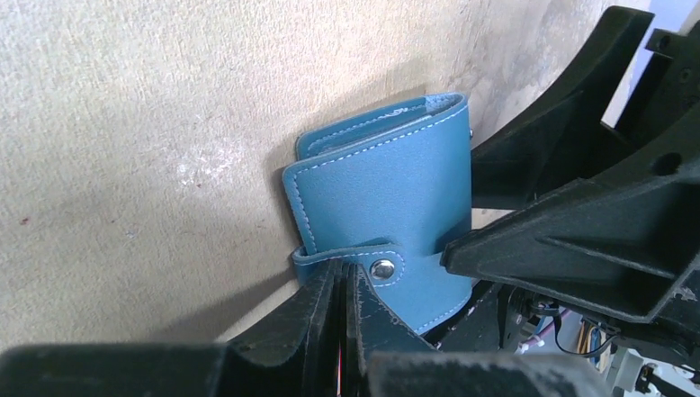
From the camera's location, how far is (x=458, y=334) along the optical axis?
0.925 ft

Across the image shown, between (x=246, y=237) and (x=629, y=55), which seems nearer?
(x=246, y=237)

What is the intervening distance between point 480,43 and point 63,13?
18.1 cm

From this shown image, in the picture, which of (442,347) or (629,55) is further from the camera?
(442,347)

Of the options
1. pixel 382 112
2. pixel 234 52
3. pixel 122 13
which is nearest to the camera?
pixel 122 13

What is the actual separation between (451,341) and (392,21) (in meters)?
0.22

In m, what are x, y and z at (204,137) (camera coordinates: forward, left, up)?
(0.113, 0.042, 0.017)

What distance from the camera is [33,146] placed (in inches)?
3.38

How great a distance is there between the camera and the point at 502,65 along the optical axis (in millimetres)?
228

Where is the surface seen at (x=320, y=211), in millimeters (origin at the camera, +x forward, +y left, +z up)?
(137, 10, -4)

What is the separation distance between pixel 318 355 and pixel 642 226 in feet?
0.44

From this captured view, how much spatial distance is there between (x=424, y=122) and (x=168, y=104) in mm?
81

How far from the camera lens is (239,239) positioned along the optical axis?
0.13 meters

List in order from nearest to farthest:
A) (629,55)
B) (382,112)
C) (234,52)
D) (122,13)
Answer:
1. (122,13)
2. (234,52)
3. (382,112)
4. (629,55)

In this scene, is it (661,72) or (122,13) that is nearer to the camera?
(122,13)

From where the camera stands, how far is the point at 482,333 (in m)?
0.32

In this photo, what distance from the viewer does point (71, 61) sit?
8.7cm

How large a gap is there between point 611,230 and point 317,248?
0.364 ft

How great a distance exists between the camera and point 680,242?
135 mm

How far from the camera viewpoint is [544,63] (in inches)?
10.65

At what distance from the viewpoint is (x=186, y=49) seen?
103 millimetres

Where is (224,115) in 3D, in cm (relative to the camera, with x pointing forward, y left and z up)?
(11.5, 3.7, 2.4)

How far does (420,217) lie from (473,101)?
0.10m
